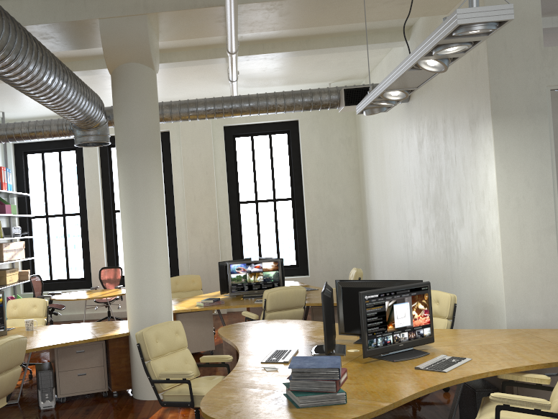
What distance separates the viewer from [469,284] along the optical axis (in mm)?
7762

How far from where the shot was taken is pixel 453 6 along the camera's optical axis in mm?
7612

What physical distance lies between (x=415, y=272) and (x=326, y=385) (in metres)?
6.23

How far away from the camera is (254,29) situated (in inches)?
301

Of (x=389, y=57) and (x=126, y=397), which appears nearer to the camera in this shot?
(x=126, y=397)

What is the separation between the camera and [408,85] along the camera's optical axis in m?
5.38

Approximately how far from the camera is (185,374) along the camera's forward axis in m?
5.13

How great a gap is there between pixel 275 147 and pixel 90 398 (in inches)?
605

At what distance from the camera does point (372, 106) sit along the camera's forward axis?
625cm

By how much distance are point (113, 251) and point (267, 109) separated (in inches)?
227

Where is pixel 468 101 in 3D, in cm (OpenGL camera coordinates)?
(204, 118, -743)

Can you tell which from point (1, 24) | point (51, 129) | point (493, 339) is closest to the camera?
point (1, 24)

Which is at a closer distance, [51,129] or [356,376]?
[356,376]

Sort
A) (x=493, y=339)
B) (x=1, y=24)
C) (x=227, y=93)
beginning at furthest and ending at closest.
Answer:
(x=227, y=93) > (x=493, y=339) > (x=1, y=24)

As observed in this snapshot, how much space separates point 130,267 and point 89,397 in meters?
1.60

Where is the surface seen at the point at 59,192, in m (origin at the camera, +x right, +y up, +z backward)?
(-6.75, 0.53, -18.94)

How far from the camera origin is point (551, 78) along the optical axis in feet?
22.6

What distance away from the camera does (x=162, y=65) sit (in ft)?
30.9

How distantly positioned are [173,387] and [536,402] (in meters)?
2.79

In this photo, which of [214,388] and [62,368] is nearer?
[214,388]

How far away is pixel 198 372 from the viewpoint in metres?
5.79

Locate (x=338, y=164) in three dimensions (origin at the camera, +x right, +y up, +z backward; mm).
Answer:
(1203, 934, -13713)

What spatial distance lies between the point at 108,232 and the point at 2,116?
328 centimetres
